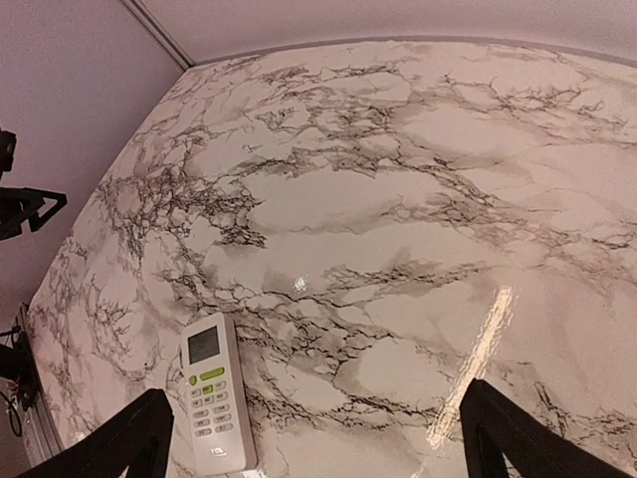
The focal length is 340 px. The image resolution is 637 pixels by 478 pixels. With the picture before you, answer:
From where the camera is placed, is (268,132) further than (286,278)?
Yes

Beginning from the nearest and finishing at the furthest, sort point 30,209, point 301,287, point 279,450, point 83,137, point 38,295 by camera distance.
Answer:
point 279,450
point 301,287
point 30,209
point 38,295
point 83,137

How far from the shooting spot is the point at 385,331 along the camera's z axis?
0.233 meters

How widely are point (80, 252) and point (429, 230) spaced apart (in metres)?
0.594

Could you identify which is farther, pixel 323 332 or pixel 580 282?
pixel 323 332

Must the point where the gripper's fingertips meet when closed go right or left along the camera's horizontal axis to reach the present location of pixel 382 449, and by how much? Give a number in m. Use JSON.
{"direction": "right", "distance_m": 0.045}

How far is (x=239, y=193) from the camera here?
1.252 ft

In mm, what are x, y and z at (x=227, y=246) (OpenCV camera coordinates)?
(-86, 10, 349)

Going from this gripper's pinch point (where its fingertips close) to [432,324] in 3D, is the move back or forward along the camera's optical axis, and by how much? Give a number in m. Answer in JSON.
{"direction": "forward", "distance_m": 0.125}

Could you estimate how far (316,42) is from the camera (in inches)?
19.86

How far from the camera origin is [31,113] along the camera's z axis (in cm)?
53.5

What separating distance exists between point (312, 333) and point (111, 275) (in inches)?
13.49

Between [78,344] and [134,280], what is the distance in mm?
154

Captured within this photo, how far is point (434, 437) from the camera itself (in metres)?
0.181

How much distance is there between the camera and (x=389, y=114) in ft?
1.099

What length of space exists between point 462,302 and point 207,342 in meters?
0.210

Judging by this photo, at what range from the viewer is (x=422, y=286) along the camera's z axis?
0.236 meters

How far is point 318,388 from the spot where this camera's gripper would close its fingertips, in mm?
151

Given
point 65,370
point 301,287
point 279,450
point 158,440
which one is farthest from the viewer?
point 65,370

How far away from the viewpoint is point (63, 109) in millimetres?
591

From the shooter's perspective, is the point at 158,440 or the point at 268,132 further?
the point at 268,132

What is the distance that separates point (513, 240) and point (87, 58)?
0.861 m

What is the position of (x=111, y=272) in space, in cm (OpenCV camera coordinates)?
(-29.1, 5.2, 44.4)

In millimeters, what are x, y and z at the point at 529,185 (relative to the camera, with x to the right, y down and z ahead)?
(170, -40, 229)

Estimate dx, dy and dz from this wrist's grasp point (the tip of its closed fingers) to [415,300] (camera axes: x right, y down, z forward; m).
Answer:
(0.072, -0.006, 0.139)

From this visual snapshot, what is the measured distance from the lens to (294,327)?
268 mm

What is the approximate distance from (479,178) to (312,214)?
0.152m
